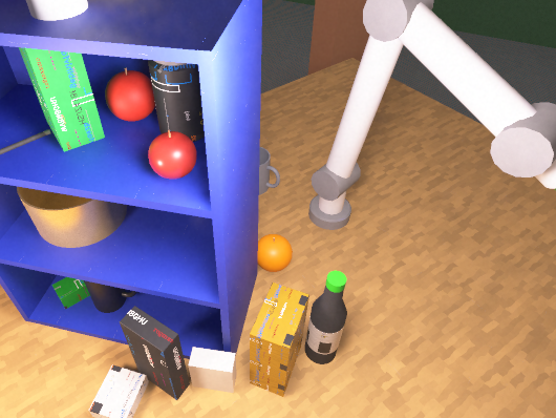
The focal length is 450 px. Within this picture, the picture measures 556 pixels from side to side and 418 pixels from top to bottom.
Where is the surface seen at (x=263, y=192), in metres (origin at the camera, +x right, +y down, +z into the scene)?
(-0.041, -0.043, 1.175)

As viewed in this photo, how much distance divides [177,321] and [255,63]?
0.54 metres

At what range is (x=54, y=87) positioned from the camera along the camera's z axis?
0.54 m

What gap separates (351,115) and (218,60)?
1.641ft

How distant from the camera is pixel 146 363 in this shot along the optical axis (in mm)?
745

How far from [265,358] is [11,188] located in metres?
0.54

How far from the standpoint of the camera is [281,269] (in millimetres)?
970

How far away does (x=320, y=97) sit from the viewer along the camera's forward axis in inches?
59.84

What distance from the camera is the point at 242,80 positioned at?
1.751 feet

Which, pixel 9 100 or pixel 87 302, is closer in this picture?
pixel 9 100

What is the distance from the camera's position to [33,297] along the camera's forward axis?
0.86m

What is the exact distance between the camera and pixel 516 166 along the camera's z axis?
661 millimetres

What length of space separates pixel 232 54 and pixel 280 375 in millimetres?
525

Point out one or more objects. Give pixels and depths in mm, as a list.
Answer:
- box (277, 338): 685 mm
- bottle (326, 320): 750 mm

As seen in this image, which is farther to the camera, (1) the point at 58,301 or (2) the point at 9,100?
(1) the point at 58,301

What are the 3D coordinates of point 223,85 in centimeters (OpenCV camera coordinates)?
(-5.6, -12.5, 45.0)

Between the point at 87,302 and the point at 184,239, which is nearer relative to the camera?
the point at 184,239

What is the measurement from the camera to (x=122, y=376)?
0.78m
